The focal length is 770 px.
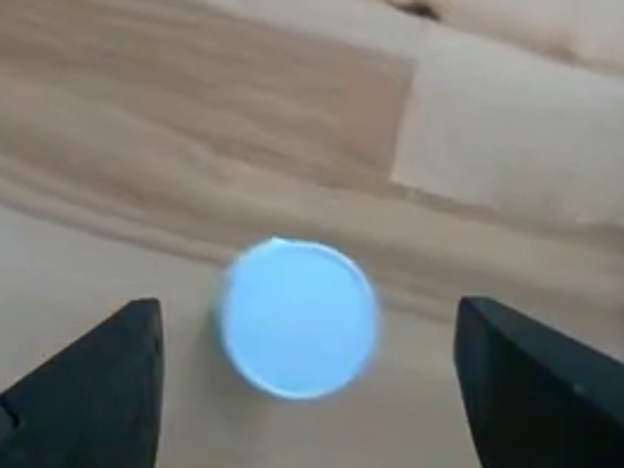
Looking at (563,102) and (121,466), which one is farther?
(563,102)

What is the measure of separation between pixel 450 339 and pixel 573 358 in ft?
0.368

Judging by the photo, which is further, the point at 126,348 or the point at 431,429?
the point at 431,429

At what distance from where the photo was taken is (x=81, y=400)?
7.3 cm

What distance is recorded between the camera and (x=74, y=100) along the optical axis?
0.186m

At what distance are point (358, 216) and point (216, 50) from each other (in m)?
0.056

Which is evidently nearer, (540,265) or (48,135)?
(48,135)

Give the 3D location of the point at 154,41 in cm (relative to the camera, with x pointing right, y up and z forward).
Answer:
(-4.0, 4.9, 19.1)

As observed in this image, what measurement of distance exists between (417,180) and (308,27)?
0.049m

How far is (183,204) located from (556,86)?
0.105 m

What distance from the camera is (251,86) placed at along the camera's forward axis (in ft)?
0.640

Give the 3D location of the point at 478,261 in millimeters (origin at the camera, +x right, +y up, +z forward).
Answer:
(42, -7, 202)

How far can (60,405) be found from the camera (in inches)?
2.83

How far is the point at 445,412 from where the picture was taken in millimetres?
197

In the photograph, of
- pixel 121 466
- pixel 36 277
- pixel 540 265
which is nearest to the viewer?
pixel 121 466

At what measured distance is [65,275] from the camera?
0.182 metres

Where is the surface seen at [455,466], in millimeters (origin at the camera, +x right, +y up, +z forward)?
(35, -57, 196)

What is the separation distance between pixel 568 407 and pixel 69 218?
136 mm

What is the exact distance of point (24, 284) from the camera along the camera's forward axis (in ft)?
0.590

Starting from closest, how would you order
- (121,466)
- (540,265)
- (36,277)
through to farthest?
(121,466) → (36,277) → (540,265)

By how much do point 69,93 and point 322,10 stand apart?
6.9 centimetres

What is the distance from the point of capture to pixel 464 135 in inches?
8.04

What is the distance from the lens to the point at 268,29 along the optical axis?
0.197m
